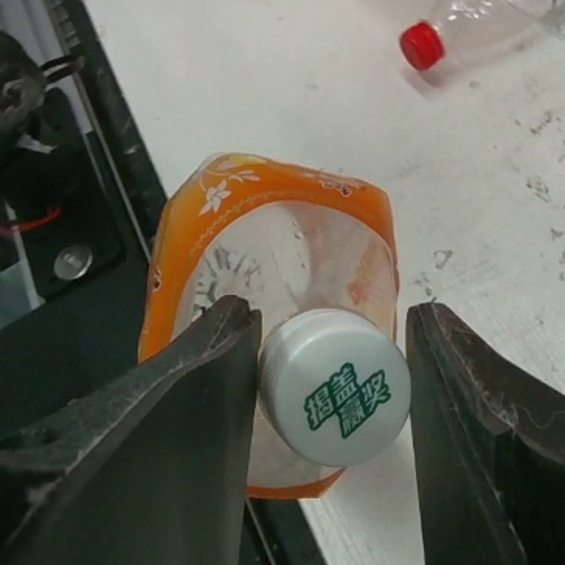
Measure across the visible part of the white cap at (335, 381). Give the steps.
True size ≈ 3.0 cm
Edge pixels: (335, 309), (335, 466)
Size in the image = 466 - 309 = 157 px
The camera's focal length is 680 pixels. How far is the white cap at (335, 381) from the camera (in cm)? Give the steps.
Distance = focal length × true size / size in the image = 680 × 3.0 / 157 = 13.0 cm
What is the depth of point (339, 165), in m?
0.49
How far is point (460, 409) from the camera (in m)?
0.09
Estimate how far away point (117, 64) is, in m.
0.60
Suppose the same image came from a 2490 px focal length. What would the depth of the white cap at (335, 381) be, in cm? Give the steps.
Distance = focal length × true size / size in the image = 2490 × 3.0 / 157 = 47.6 cm
